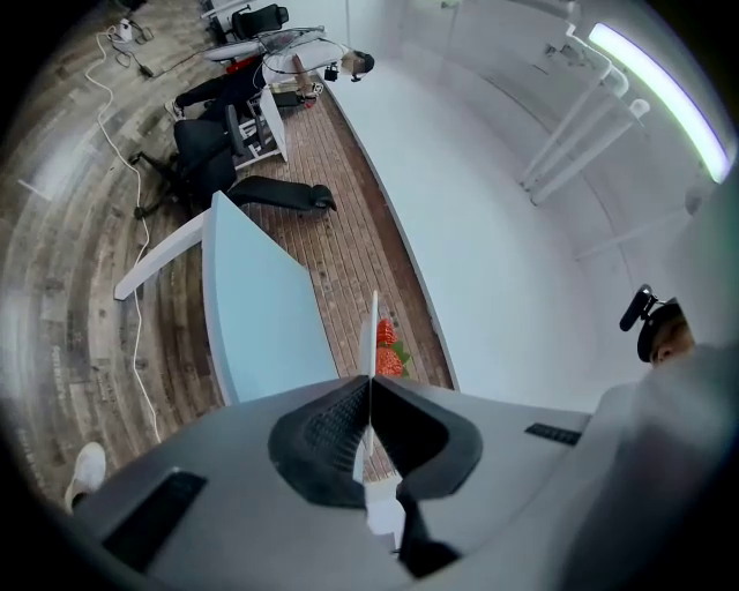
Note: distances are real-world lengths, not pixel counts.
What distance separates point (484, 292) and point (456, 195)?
28.76 inches

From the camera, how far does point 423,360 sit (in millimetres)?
1045

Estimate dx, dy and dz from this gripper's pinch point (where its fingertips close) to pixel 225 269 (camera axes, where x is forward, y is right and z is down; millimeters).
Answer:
(229, -347, -106)

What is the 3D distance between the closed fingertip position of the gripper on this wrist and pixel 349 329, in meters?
0.980

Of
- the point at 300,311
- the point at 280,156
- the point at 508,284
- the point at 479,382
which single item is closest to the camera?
the point at 300,311

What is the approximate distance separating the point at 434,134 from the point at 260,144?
5.090 feet

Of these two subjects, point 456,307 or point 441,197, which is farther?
point 441,197

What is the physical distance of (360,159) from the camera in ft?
4.279

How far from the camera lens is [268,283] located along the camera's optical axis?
1.763 ft

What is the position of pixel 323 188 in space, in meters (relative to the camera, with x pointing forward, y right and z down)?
(1.055, -0.311, -0.696)

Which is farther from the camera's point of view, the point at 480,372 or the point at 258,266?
the point at 480,372

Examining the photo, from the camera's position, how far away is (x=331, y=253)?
114.7cm

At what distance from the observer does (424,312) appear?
109.9 cm

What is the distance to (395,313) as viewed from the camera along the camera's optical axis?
1.092 metres

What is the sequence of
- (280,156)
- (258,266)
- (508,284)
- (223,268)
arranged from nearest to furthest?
(223,268) → (258,266) → (508,284) → (280,156)

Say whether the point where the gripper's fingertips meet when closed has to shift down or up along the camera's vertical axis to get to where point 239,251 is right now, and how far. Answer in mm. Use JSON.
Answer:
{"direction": "up", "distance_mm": 166}

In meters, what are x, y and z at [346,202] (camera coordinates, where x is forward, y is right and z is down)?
(1.223, -0.174, -0.674)

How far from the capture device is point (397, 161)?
3.795 ft

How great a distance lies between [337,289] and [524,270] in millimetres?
1342

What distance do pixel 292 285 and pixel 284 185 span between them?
767mm

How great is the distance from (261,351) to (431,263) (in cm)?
95.9

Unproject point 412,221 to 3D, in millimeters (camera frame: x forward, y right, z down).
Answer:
(1066, 276, -459)

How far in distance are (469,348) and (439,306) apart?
316mm

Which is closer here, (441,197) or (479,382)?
(479,382)

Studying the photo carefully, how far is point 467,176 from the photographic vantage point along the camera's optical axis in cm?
115.3

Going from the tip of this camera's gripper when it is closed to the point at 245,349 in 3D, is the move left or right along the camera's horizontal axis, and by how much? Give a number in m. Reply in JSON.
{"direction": "left", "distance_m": 0.292}

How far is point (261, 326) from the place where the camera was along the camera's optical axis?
0.430 metres
